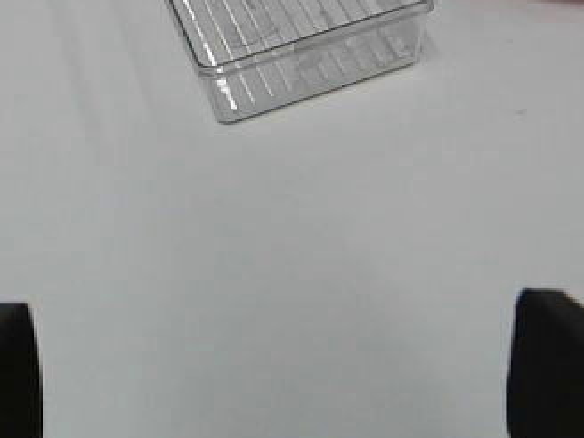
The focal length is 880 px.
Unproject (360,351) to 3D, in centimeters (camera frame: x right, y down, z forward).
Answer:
(3.0, 5.8, 39.5)

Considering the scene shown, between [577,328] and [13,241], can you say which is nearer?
[577,328]

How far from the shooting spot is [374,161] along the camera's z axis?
17.96 inches

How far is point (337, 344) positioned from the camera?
398 mm

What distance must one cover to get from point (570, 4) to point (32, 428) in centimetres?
46.9

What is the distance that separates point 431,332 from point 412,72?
16.2cm

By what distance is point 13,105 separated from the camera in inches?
19.45

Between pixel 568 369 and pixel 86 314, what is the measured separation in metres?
0.337

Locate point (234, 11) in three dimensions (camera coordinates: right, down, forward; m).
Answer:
(-0.036, -0.127, 0.530)

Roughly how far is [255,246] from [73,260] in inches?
3.51

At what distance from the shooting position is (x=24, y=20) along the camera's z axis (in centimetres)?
53.5

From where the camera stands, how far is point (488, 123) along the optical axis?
0.467m

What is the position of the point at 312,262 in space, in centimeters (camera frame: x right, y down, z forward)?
(1.0, 2.1, 42.3)

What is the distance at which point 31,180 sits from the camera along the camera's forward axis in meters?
0.462

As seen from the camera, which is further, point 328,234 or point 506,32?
point 506,32

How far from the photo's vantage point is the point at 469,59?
49.5cm

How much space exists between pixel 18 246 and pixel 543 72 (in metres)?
0.295

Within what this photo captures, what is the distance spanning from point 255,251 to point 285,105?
96 millimetres

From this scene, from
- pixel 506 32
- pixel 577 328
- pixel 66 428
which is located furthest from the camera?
pixel 506 32

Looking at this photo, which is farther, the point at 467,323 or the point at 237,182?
the point at 237,182

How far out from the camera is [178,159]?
46.5 cm

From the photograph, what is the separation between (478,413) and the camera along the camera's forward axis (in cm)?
37.7

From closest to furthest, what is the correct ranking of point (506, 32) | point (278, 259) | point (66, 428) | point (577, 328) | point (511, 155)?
point (577, 328), point (66, 428), point (278, 259), point (511, 155), point (506, 32)
